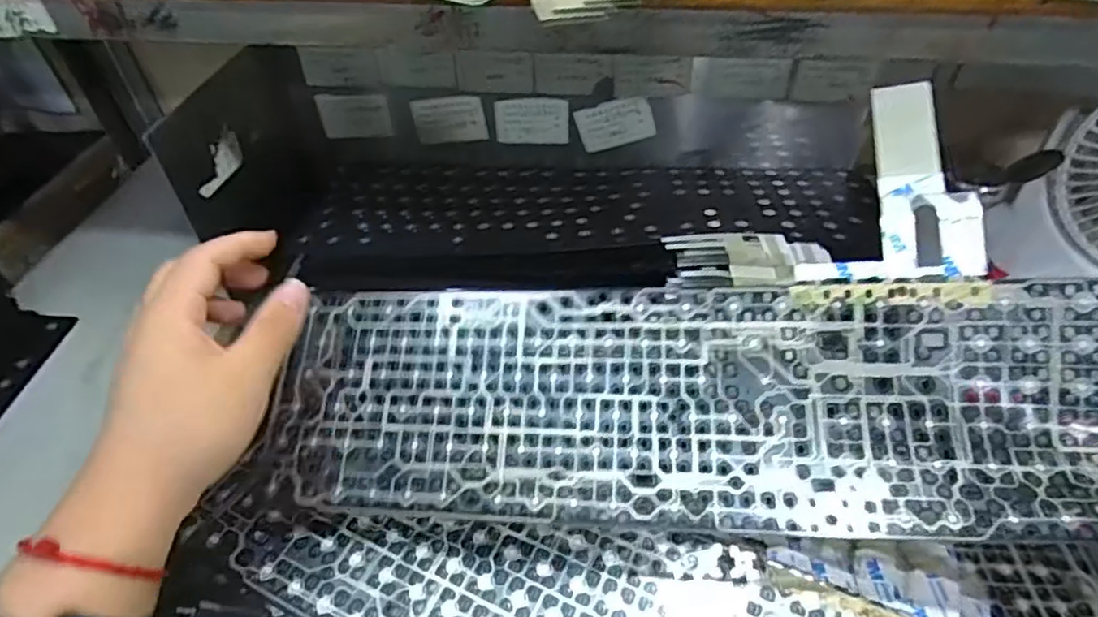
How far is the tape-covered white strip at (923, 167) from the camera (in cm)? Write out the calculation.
Edge pixels: (920, 80), (936, 274)
Actual size ~ 9.6 cm
Size in the image = sqrt((936 - 920)**2 + (274 - 80)**2) = 195 px
Focal length ~ 630 px
Depth = focal length * actual size / size in the image = 630 * 9.6 / 195 = 31.0 cm
